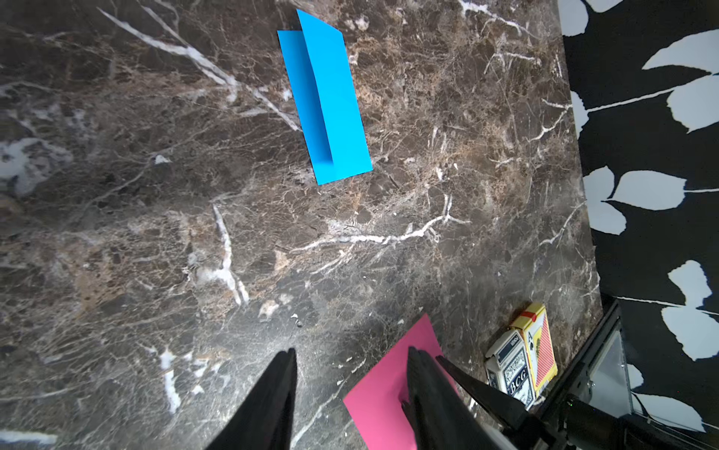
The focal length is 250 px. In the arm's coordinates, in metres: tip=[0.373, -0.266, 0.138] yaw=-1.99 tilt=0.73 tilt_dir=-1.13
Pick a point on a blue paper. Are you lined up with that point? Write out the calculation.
Blue paper: at (313, 47)
Where the gripper would land if it went straight down: (277, 297)
Error right in the image ≈ 0.021 m
Error up in the image ≈ 0.184 m
Image right, in the arm's axes = (cos(yaw), sin(yaw)) = (cos(-1.99), sin(-1.99)) = (-0.407, -0.913)
Image up, in the arm's axes = (-sin(yaw), cos(yaw)) = (0.913, -0.407)
Move = error right × image right + error up × image up = 0.021 × (-0.407, -0.913) + 0.184 × (0.913, -0.407) = (0.159, -0.094) m
Target = tip + move = (0.373, -0.266) + (0.159, -0.094) = (0.532, -0.360) m
Length of the move = √(0.159² + (-0.094)²) = 0.185 m
Lined up (within 0.02 m)? 0.185 ≥ 0.02, so no
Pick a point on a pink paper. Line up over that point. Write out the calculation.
Pink paper: at (373, 404)
Where the gripper would land if it went straight down: (277, 297)
Error right in the image ≈ 0.091 m
Error up in the image ≈ -0.103 m
Image right, in the arm's axes = (cos(yaw), sin(yaw)) = (cos(-1.99), sin(-1.99)) = (-0.407, -0.913)
Image up, in the arm's axes = (-sin(yaw), cos(yaw)) = (0.913, -0.407)
Move = error right × image right + error up × image up = 0.091 × (-0.407, -0.913) + (-0.103) × (0.913, -0.407) = (-0.131, -0.041) m
Target = tip + move = (0.373, -0.266) + (-0.131, -0.041) = (0.242, -0.307) m
Length of the move = √((-0.131)² + (-0.041)²) = 0.137 m
Lined up before moving (within 0.02 m)? 0.137 ≥ 0.02, so no
